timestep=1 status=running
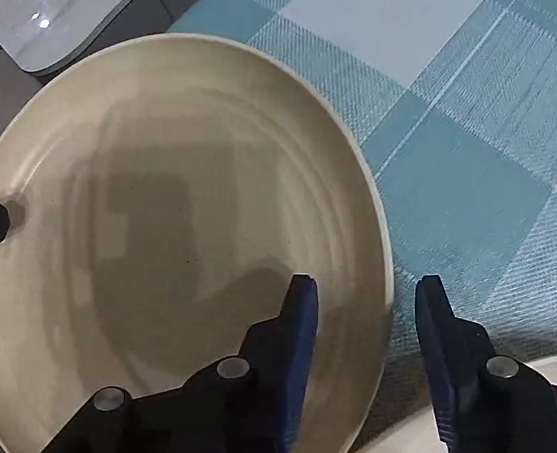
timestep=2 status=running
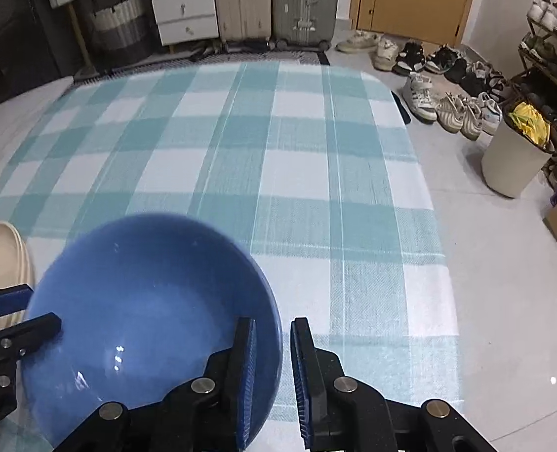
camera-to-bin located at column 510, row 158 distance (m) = 0.82
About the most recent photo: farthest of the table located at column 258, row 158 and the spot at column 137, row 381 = table located at column 258, row 158
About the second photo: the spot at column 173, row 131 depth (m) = 0.40
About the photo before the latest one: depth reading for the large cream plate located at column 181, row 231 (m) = 0.16
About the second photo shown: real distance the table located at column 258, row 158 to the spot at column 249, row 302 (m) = 0.23
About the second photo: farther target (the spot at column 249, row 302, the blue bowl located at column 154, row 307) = blue bowl located at column 154, row 307
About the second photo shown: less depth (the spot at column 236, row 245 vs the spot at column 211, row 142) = spot at column 236, row 245
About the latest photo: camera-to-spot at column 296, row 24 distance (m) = 1.41
